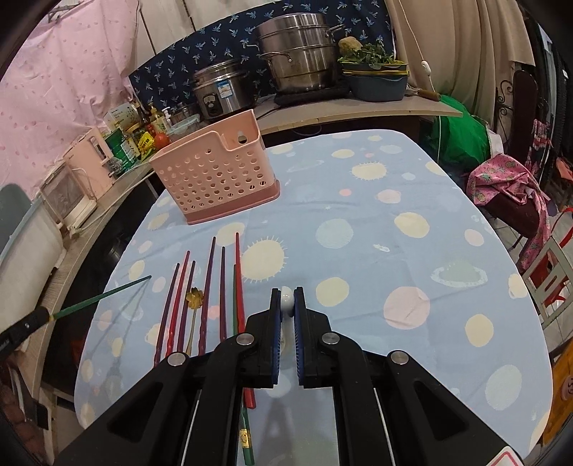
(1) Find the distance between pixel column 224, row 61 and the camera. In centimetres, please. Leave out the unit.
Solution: 66.5
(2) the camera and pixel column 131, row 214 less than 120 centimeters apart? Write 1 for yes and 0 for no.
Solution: 1
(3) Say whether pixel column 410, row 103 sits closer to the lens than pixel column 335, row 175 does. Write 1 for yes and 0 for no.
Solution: 0
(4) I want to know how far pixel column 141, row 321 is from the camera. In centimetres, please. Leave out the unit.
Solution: 25.9
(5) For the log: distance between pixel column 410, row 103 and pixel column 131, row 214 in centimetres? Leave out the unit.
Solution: 104.5
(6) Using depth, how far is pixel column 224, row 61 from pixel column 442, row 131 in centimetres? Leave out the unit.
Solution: 91.1
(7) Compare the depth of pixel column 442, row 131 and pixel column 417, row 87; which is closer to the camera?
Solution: pixel column 442, row 131
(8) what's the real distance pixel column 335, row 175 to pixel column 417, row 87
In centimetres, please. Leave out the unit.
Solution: 92.6
